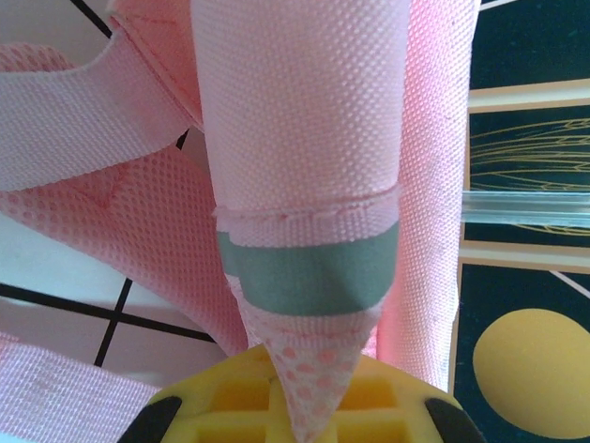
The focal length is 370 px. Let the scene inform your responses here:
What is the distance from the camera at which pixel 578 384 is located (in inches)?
20.51

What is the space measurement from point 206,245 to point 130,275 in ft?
0.115

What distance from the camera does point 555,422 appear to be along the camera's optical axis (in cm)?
51.4

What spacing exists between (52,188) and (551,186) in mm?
669

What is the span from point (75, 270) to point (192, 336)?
0.258ft

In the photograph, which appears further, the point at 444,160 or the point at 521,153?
the point at 521,153

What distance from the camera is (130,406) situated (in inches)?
6.21

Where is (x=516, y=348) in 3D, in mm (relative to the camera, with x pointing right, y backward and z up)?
(339, -565, -195)

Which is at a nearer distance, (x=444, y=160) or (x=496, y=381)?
(x=444, y=160)

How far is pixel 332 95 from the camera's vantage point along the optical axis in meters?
0.048

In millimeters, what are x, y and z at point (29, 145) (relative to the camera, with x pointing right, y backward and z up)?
(-73, -100, 21)

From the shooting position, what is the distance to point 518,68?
15.66 inches

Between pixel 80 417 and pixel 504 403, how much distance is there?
1.950 feet

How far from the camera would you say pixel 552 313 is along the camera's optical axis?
0.565 meters

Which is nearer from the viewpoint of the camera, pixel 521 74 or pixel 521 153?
pixel 521 74

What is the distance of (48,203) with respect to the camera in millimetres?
121

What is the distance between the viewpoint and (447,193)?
78 mm
